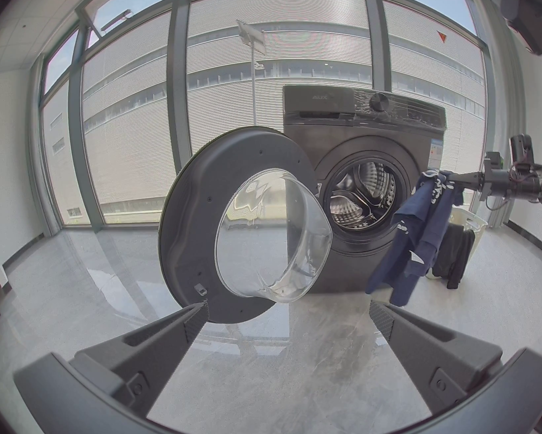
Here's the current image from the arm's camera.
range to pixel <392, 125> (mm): 423
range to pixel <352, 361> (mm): 450
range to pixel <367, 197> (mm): 822
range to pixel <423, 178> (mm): 300
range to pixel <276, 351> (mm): 533
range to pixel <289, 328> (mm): 616
